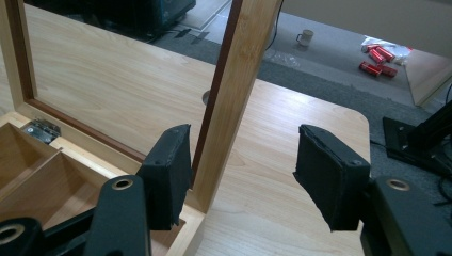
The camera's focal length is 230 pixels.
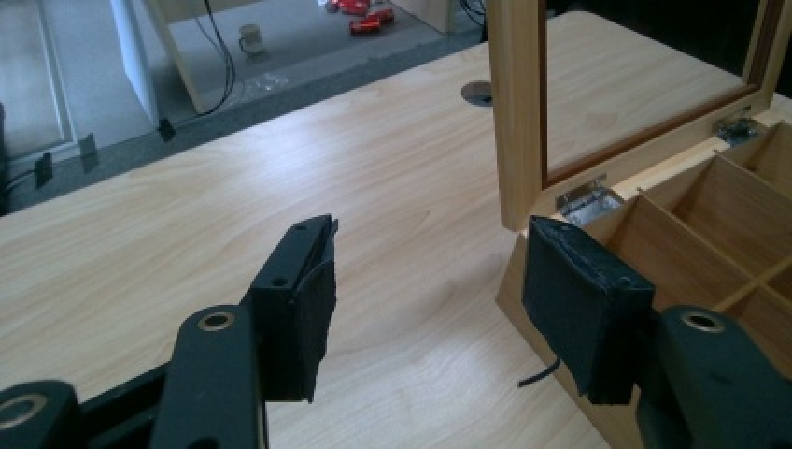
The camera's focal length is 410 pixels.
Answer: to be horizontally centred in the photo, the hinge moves left.
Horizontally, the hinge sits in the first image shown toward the left.
